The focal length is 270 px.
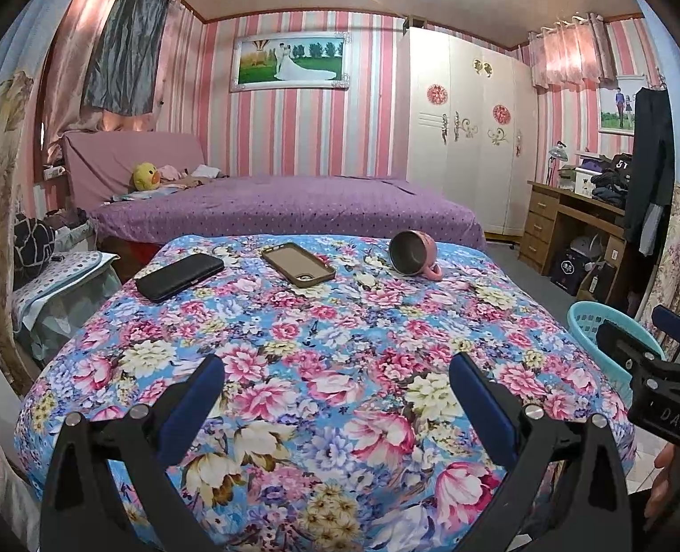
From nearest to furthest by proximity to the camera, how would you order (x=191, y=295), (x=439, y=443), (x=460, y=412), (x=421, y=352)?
(x=439, y=443), (x=460, y=412), (x=421, y=352), (x=191, y=295)

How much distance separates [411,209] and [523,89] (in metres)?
2.590

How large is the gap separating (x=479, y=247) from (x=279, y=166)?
7.981 feet

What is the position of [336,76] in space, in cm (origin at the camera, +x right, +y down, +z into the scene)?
(-2.4, -220.8, 245.4)

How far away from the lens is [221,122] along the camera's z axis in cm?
259.8

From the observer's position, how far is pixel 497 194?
245.9 centimetres

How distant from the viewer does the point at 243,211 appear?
1092 mm

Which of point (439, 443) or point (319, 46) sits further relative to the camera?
point (319, 46)

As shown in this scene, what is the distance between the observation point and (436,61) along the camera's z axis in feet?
6.274

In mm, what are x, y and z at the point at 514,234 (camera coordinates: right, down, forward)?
(1969, -460, 2621)

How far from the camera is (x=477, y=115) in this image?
2.138 m

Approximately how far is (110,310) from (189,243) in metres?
0.287

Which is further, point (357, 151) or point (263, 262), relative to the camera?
point (357, 151)

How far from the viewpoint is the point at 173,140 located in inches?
82.29

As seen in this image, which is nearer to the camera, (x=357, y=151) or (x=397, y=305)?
(x=397, y=305)

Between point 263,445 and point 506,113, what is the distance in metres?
3.219

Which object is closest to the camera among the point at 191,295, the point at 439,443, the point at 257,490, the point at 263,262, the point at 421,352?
the point at 257,490

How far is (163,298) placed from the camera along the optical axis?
13.53 inches

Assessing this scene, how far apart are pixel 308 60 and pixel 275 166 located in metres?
1.333

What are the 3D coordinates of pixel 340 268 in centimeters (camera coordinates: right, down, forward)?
(0.1, -1.3, 47.9)

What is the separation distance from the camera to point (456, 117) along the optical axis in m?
2.150

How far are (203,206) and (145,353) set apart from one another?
3.464ft

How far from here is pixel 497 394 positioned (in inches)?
3.01
